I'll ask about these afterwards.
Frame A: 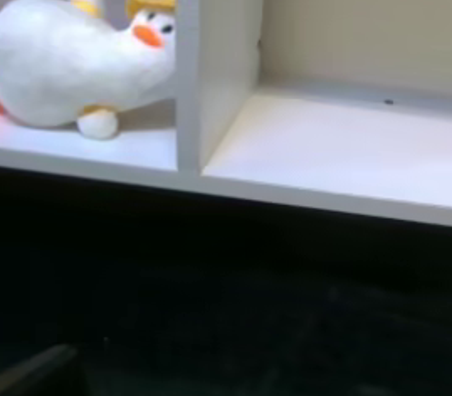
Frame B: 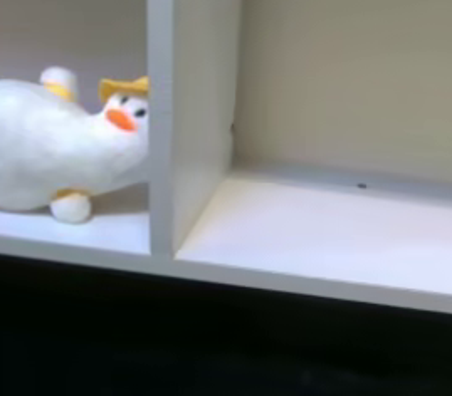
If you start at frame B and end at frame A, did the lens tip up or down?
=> Down
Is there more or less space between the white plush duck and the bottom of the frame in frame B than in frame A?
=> Less
